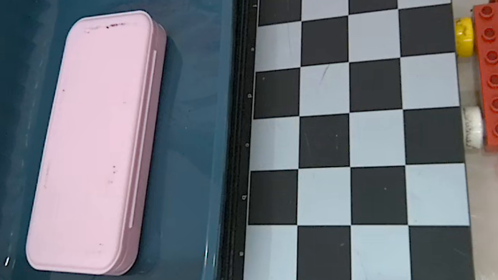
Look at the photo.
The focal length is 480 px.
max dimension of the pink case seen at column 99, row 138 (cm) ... 19.7
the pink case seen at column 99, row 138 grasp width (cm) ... 9.0
